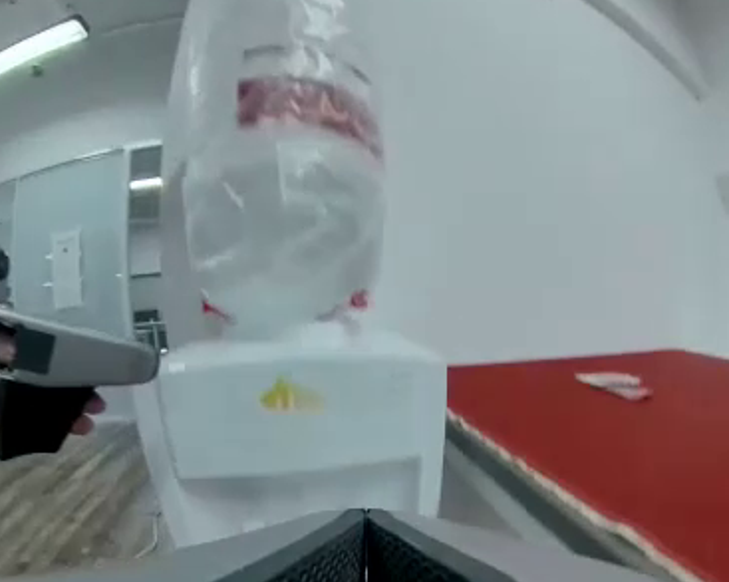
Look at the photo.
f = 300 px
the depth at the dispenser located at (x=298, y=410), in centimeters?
approx. 22.9 cm
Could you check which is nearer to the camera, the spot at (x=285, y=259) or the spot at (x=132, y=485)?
the spot at (x=285, y=259)
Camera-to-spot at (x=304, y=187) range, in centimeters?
approx. 28.2 cm
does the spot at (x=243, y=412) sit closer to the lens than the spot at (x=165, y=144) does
yep
